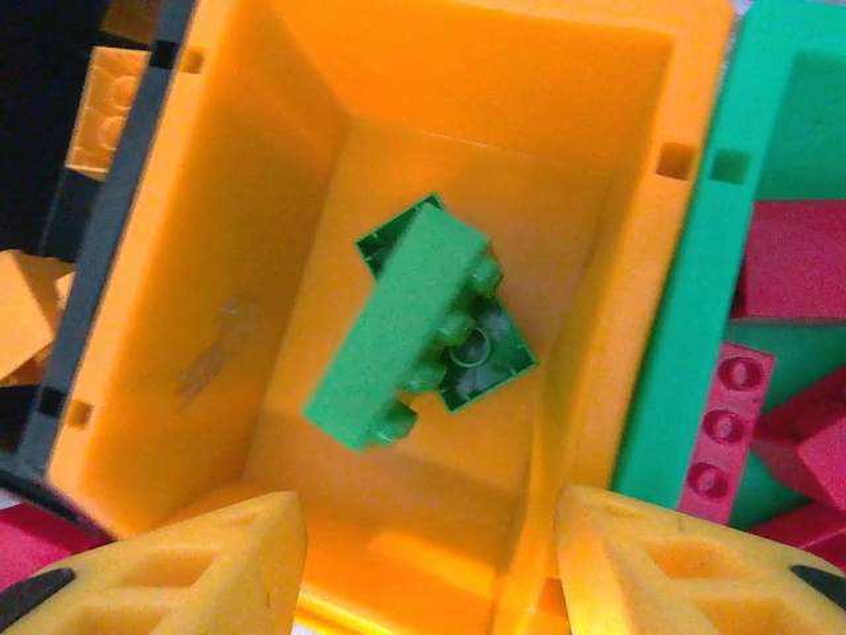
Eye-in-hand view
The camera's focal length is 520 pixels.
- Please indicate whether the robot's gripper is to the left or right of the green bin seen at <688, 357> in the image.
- Left
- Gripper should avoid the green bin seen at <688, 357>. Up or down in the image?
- Down
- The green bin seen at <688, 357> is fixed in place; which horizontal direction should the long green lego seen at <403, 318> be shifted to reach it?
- Right
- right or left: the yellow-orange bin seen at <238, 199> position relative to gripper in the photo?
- Left
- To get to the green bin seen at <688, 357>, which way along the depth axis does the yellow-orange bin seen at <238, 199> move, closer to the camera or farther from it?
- Closer
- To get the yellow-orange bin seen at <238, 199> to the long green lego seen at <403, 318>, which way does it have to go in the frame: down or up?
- Down
